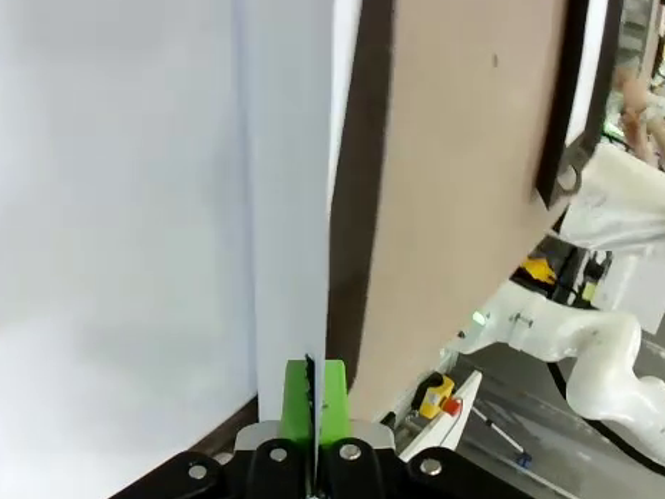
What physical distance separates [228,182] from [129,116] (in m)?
0.06

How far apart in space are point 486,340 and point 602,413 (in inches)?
10.80

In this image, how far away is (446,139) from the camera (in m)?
0.39

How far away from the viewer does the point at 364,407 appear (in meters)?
0.49

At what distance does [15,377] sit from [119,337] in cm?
5.0

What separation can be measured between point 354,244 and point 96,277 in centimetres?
15.6

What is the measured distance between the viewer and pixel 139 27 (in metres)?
0.15

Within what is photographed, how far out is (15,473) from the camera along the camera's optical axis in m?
0.18

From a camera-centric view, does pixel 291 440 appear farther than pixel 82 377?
No

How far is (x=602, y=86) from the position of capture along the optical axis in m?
0.76

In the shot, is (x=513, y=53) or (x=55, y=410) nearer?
(x=55, y=410)

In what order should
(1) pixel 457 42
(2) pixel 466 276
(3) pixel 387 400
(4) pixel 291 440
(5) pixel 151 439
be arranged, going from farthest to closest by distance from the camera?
1. (2) pixel 466 276
2. (3) pixel 387 400
3. (1) pixel 457 42
4. (5) pixel 151 439
5. (4) pixel 291 440

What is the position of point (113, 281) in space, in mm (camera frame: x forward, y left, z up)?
(191, 86, -13)

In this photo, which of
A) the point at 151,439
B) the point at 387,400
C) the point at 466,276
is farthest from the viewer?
the point at 466,276

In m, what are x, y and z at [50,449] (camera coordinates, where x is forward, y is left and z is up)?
(0.193, 0.123, -0.090)

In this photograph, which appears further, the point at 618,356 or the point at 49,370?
the point at 618,356

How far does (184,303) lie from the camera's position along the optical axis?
0.751ft

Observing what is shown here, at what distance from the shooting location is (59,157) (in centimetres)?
15.1

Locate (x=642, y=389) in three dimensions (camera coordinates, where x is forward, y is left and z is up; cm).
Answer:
(83.1, -58.7, -26.6)

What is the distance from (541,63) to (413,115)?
0.28m

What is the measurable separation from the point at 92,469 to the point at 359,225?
0.638 feet

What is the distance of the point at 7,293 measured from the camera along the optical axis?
153 mm

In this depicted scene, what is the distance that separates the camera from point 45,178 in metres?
0.15
